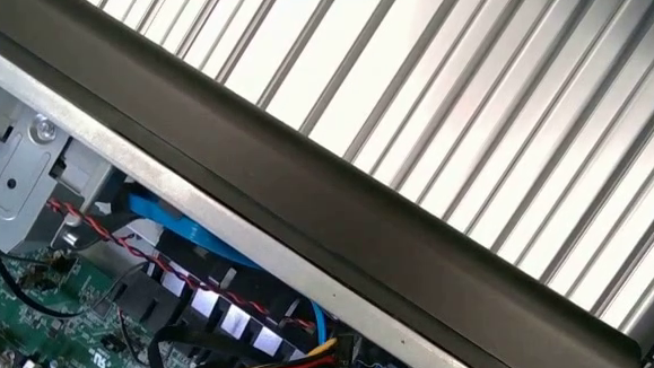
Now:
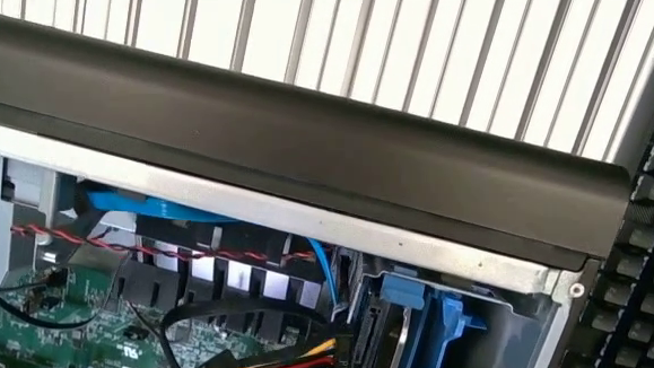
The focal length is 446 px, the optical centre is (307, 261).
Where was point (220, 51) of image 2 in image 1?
[293, 118]
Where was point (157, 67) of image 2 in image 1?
[238, 108]
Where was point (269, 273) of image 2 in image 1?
[264, 329]
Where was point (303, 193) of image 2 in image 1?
[328, 262]
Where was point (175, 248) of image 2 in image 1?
[186, 274]
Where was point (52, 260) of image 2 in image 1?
[71, 242]
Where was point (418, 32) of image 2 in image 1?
[474, 162]
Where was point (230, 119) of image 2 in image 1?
[286, 173]
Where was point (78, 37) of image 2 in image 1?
[180, 62]
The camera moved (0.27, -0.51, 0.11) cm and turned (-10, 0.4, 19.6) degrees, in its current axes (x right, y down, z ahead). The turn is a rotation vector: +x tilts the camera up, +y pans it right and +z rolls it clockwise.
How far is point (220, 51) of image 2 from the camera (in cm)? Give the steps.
Same point in image 1: (293, 118)
Lens distortion: small
Corrected for the turn = (293, 118) rotated by (10, -0.4, -19.6) degrees = (224, 43)
Shift in y = 43 - 51 = -8 px, too small to triangulate
Depth by eye ≈ 31.3 cm
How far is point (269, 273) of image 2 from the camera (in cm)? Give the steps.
Same point in image 1: (264, 329)
Lens distortion: small
Corrected for the turn = (264, 329) rotated by (10, -0.4, -19.6) degrees = (273, 263)
Shift in y = 263 - 273 = -10 px
Pixels from centre = 263 - 261 = 2 px
Depth = (focal length * move down - pixels from centre * move ahead) / shift = (446 * (-0.51) - 2 * 0.11) / (-10) = (-227.46 - 0.22) / (-10) = -227.68 / (-10) = 22.8 cm
